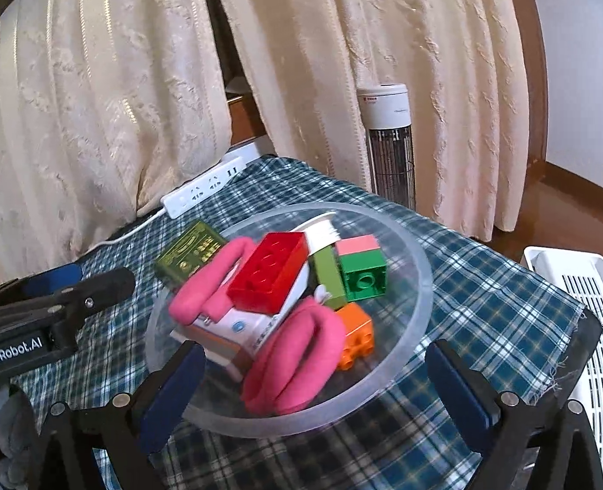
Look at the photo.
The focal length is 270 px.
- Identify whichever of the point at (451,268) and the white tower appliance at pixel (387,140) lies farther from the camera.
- The white tower appliance at pixel (387,140).
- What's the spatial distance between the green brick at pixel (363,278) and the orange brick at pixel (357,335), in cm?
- 5.5 centimeters.
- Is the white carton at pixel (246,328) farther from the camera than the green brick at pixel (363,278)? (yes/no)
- No.
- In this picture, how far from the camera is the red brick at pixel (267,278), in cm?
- 16.3 centimeters.
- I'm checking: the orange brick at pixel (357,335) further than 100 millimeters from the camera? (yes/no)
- Yes.
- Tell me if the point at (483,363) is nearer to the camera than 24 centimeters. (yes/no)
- Yes.
